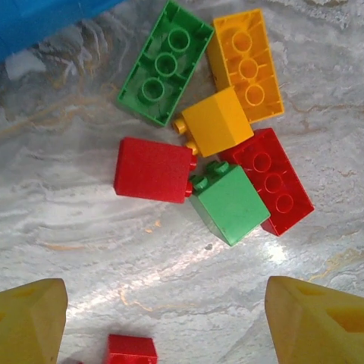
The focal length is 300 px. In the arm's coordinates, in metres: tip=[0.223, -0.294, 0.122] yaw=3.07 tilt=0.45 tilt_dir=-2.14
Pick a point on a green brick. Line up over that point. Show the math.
Green brick: at (229, 202)
Going straight down, the gripper lands at: (129, 227)
Error right in the image ≈ 0.056 m
Error up in the image ≈ 0.018 m
Image right, in the arm's axes = (cos(yaw), sin(yaw)) = (cos(3.07), sin(3.07)) = (-0.997, 0.072)
Image up, in the arm's axes = (-sin(yaw), cos(yaw)) = (-0.072, -0.997)
Move = error right · image right + error up · image up = 0.056 · (-0.997, 0.072) + 0.018 · (-0.072, -0.997) = (-0.057, -0.014) m
Target = tip + move = (0.223, -0.294) + (-0.057, -0.014) = (0.166, -0.308) m
Length of the move = √((-0.057)² + (-0.014)²) = 0.059 m
Lined up to begin with (within 0.02 m)? 0.059 ≥ 0.02, so no
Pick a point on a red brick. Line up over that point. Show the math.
Red brick: at (154, 168)
Going straight down, the gripper lands at: (129, 227)
Error right in the image ≈ 0.011 m
Error up in the image ≈ 0.039 m
Image right, in the arm's axes = (cos(yaw), sin(yaw)) = (cos(3.07), sin(3.07)) = (-0.997, 0.072)
Image up, in the arm's axes = (-sin(yaw), cos(yaw)) = (-0.072, -0.997)
Move = error right · image right + error up · image up = 0.011 · (-0.997, 0.072) + 0.039 · (-0.072, -0.997) = (-0.014, -0.038) m
Target = tip + move = (0.223, -0.294) + (-0.014, -0.038) = (0.209, -0.332) m
Length of the move = √((-0.014)² + (-0.038)²) = 0.040 m
Lined up to begin with (within 0.02 m)? 0.040 ≥ 0.02, so no
